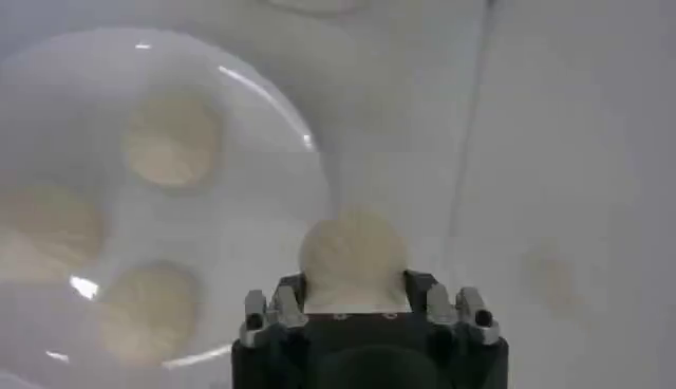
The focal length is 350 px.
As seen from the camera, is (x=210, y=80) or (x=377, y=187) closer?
(x=210, y=80)

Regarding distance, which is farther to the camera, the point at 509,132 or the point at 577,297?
the point at 509,132

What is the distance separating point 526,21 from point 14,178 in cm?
54.2

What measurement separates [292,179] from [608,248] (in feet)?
0.955

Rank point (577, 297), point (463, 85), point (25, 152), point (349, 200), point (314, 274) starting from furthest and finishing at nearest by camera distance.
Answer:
point (463, 85)
point (349, 200)
point (577, 297)
point (25, 152)
point (314, 274)

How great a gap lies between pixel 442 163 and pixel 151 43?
34.3cm

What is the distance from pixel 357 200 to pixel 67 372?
308mm

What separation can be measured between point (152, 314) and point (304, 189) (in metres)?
0.181

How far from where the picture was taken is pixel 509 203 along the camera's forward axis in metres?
0.386

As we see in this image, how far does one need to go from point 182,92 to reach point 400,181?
257 mm

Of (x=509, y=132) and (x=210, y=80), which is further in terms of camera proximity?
(x=509, y=132)

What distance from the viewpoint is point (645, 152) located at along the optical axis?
0.280m

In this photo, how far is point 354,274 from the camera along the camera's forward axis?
19.5 centimetres

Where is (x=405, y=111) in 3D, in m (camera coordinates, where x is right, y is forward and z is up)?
(0.079, 0.423, 0.108)

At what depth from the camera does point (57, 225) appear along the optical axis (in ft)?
0.919

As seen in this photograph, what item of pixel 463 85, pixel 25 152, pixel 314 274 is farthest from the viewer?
pixel 463 85

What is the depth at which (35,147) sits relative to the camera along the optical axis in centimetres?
27.1

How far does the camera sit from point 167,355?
312 mm

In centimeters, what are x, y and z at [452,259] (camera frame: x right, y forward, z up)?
(14.5, 44.4, -7.7)

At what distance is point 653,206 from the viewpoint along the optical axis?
0.269m

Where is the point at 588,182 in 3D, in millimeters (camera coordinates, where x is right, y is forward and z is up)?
(230, 315, 16)

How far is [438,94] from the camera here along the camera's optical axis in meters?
0.443

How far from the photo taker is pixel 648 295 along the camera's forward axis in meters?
0.262
